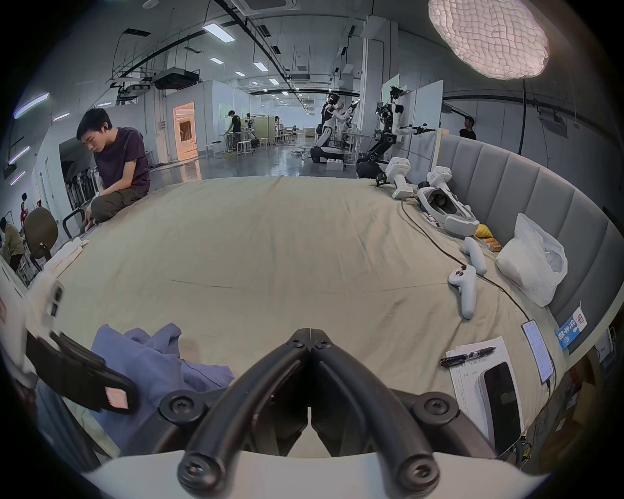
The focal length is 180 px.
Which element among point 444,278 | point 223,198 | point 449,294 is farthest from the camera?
point 223,198

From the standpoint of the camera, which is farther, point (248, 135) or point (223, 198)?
point (248, 135)

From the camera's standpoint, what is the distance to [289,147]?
5.413m

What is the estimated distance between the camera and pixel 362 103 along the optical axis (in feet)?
13.858

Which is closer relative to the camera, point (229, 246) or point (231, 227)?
point (229, 246)

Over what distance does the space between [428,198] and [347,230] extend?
40.9cm

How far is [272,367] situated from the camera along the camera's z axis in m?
0.064

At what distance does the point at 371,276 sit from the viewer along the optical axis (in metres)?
0.343

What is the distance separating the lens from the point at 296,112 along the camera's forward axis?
5.267 metres

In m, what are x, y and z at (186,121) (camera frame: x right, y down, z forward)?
(-4.741, -4.866, 4.767)

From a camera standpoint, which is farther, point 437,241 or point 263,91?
point 263,91

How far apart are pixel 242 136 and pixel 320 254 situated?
6559 millimetres

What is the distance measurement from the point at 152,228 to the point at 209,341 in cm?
50.0

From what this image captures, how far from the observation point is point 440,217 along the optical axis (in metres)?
0.516

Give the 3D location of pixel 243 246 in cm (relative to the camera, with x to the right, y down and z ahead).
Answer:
(-15.8, -0.7, 40.3)

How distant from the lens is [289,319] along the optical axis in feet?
0.864

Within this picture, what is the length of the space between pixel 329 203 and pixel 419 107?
309.6 cm

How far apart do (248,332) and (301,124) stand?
6.867 m

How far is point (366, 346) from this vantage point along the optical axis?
0.229 meters

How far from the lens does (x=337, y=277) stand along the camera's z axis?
0.339 metres

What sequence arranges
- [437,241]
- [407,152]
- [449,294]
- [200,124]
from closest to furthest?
[449,294] < [437,241] < [407,152] < [200,124]

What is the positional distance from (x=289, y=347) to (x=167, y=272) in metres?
0.380

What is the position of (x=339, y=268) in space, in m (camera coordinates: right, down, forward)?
(0.053, 0.037, 0.358)
